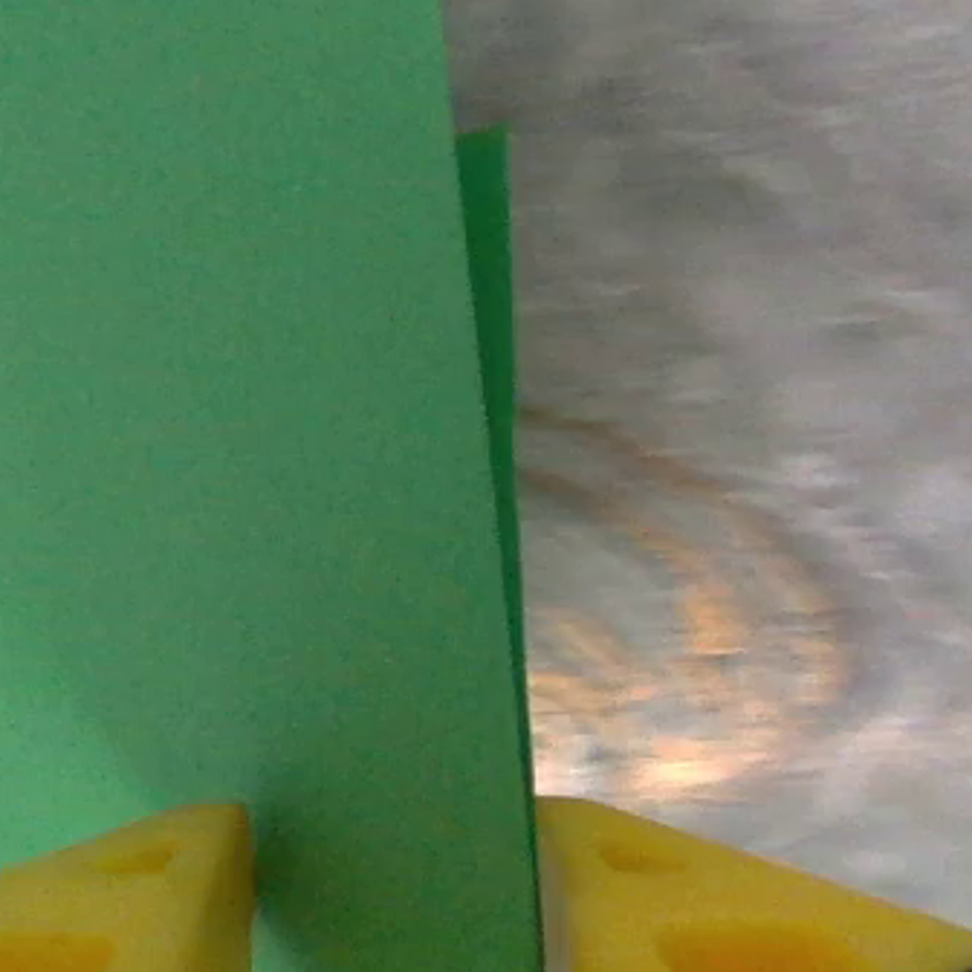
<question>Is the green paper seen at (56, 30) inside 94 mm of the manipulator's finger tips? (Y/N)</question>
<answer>Y</answer>
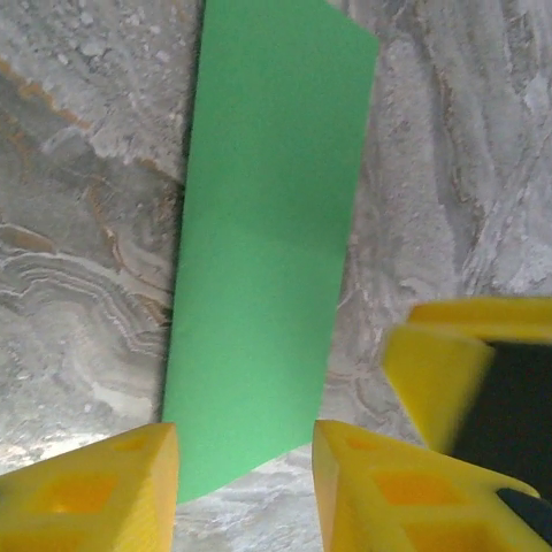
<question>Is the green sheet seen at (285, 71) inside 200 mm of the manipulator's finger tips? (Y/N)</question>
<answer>Y</answer>
